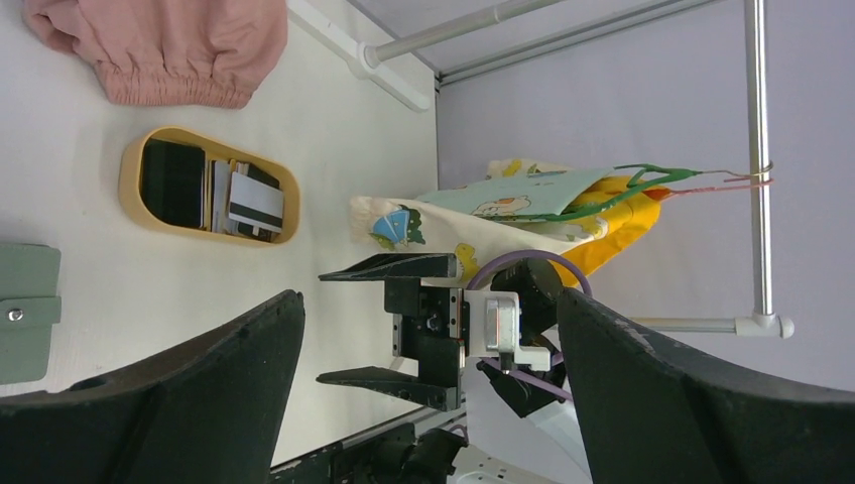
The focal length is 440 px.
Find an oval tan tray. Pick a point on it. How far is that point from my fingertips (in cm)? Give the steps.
Where the fingertips would meet: pixel (428, 298), depth ~ 14.9 cm
Oval tan tray: pixel (170, 133), depth ~ 42.5 cm
Forward = object depth - fingertip depth = 42.5 - 14.9 = 27.6 cm
Right of the fingertips ~ -25.8 cm
Down from the fingertips ~ -12.7 cm
Straight-line distance = sqrt(forward**2 + right**2 + down**2) = sqrt(27.6**2 + (-25.8)**2 + (-12.7)**2) = 39.9 cm
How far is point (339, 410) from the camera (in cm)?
62.9
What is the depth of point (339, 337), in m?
0.64
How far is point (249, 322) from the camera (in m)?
0.11
